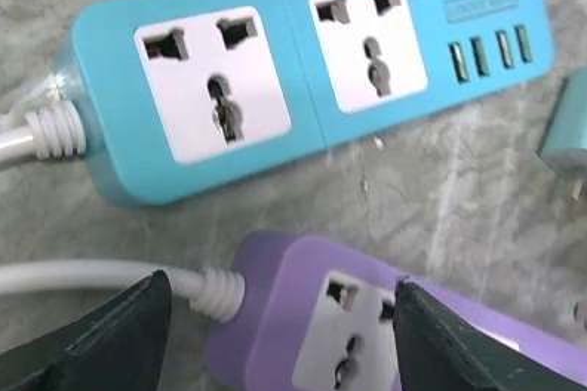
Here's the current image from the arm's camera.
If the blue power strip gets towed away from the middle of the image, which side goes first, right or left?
left
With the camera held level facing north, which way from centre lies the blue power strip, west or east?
west
